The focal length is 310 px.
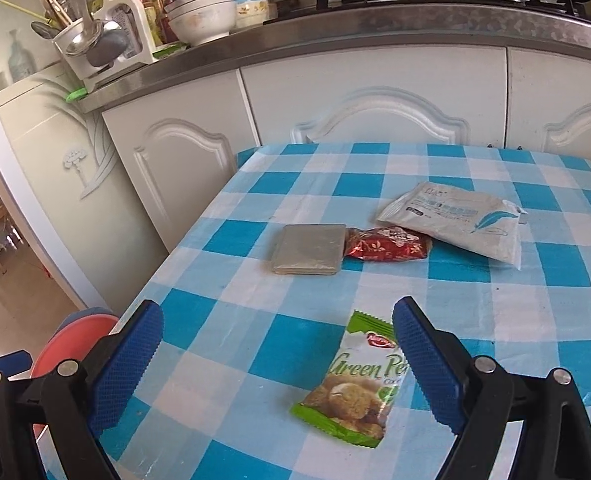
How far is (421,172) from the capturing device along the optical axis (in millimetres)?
360

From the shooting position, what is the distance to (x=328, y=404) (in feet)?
0.532

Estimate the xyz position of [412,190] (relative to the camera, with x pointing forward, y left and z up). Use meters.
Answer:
(0.331, -0.135, 0.055)

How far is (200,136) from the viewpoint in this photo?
54.8 cm

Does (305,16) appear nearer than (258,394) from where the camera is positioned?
No

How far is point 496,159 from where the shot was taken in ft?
1.158

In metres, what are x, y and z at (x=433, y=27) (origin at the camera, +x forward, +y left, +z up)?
(0.287, -0.177, 0.260)

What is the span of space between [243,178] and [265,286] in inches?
8.47

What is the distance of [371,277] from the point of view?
252 millimetres

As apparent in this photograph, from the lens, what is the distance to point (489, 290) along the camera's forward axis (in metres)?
0.212

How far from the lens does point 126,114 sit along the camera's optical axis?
22.12 inches

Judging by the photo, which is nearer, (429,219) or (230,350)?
(230,350)

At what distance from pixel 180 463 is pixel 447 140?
49.6 cm

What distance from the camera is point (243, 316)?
0.244m

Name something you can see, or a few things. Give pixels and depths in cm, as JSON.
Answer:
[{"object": "checked counter", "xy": [528, 302], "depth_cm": 19.1}]

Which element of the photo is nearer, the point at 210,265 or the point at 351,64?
the point at 210,265

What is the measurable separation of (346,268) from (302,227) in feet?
0.219

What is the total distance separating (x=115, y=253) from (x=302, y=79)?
0.691 m
